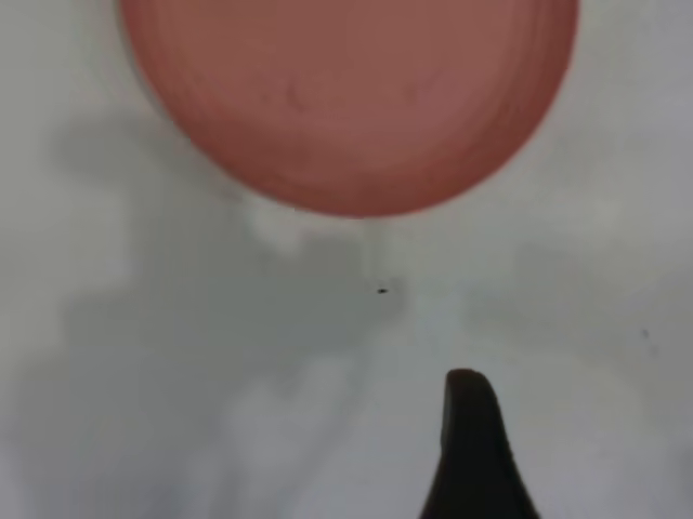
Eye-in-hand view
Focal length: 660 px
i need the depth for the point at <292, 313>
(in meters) 0.318
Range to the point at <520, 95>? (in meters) 0.317
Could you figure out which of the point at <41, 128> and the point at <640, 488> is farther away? point at <640, 488>
